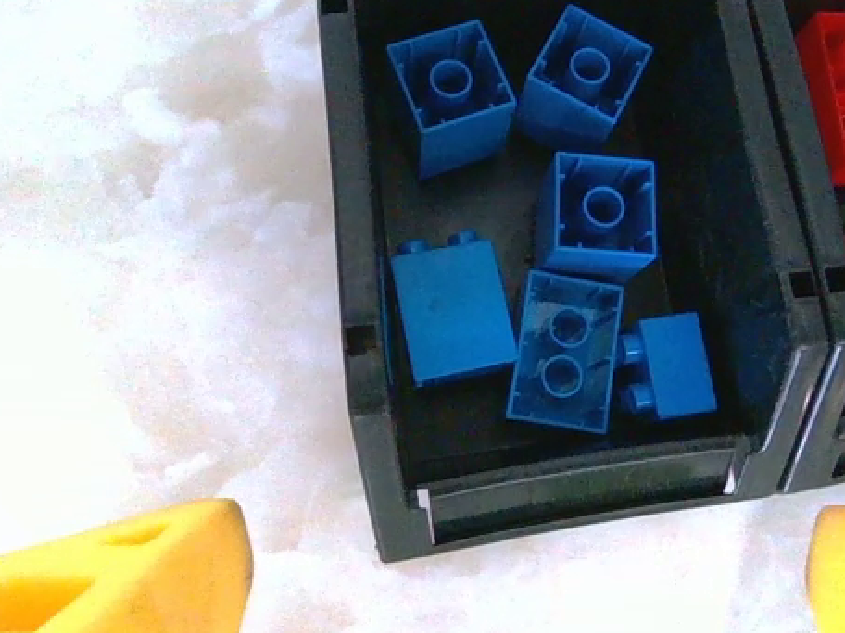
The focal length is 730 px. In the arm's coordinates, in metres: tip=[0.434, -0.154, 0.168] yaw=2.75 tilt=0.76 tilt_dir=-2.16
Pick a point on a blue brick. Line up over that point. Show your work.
Blue brick: at (458, 97)
Spot straight below the gripper: (453, 513)
Offset right in the image ≈ -0.003 m
Offset up in the image ≈ 0.123 m
Image right, in the arm's axes = (cos(yaw), sin(yaw)) = (cos(2.75), sin(2.75)) = (-0.924, 0.382)
Image up, in the arm's axes = (-sin(yaw), cos(yaw)) = (-0.382, -0.924)
Move = offset right × image right + offset up × image up = -0.003 × (-0.924, 0.382) + 0.123 × (-0.382, -0.924) = (-0.044, -0.115) m
Goal = tip + move = (0.434, -0.154) + (-0.044, -0.115) = (0.390, -0.269) m
Distance to move = √((-0.044)² + (-0.115)²) = 0.123 m
Lined up before moving (within 0.02 m)? 0.123 ≥ 0.02, so no
